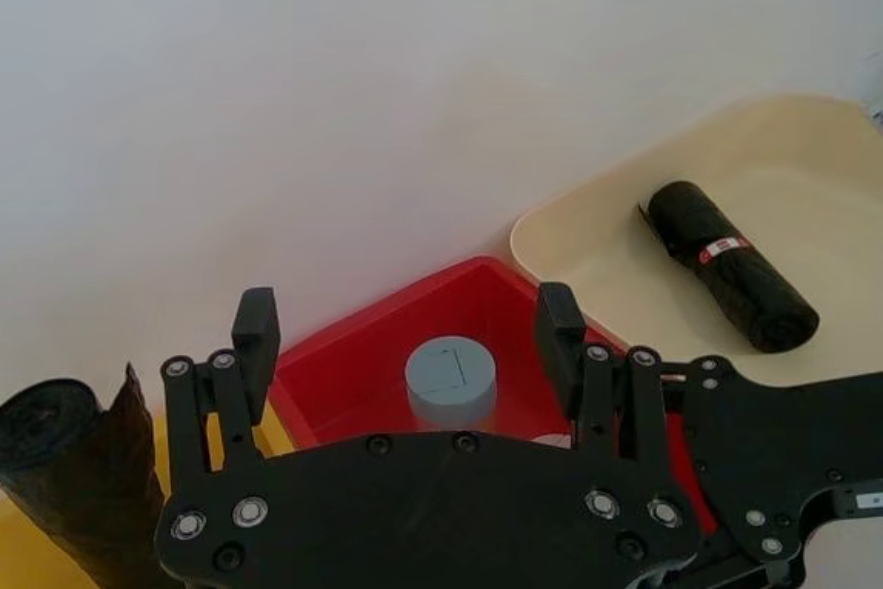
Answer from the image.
Is the garbage bag located at 728,265's width under 10 cm?
Answer:
yes
How long is the garbage bag located at 728,265 at its longest point, in cm? Round it.
Answer:
approximately 16 cm
Pick the nearer of the garbage bag located at 728,265 and the cream tray located at 822,137.
Answer:
the garbage bag
